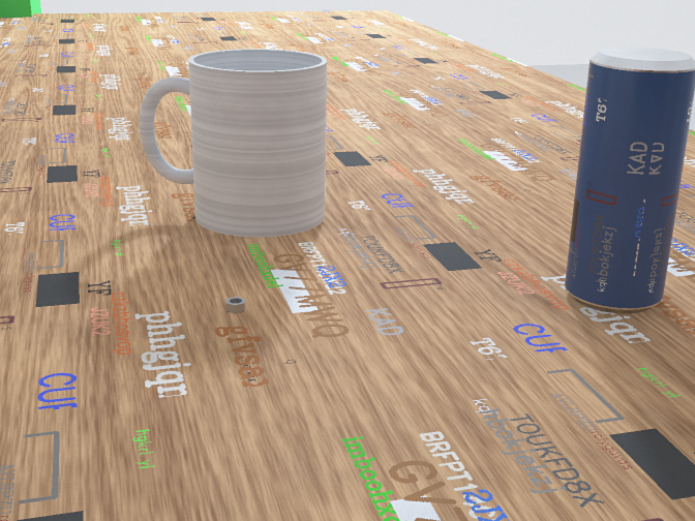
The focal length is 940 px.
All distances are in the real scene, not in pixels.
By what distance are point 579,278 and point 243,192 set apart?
216mm

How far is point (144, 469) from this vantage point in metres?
0.357

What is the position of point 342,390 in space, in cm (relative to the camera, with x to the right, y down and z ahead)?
(-0.2, 5.8, 41.7)

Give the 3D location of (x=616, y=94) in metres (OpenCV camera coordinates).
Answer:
(0.132, -0.082, 0.458)

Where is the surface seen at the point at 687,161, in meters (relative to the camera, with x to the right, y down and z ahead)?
(0.289, -0.084, 0.794)

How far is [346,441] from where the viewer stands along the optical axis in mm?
377

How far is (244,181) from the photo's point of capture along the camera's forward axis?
58.6cm

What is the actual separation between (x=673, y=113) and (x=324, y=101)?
0.750 feet

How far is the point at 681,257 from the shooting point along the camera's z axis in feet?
1.899

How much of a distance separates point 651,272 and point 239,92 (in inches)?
10.26

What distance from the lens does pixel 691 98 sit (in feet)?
1.520

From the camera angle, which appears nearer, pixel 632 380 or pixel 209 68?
pixel 632 380

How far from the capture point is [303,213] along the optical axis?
607 mm

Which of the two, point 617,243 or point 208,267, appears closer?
point 617,243

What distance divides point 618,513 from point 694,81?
0.231m

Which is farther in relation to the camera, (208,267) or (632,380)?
(208,267)

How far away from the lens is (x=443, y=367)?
43.8 centimetres

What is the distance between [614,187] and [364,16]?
1297 mm

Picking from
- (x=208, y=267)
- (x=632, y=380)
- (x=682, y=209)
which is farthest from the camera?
(x=682, y=209)

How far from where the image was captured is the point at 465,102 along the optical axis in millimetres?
1003

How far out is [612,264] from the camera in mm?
486

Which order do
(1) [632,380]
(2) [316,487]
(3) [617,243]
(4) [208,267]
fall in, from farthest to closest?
(4) [208,267] > (3) [617,243] > (1) [632,380] > (2) [316,487]

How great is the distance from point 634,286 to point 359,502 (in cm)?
22.1
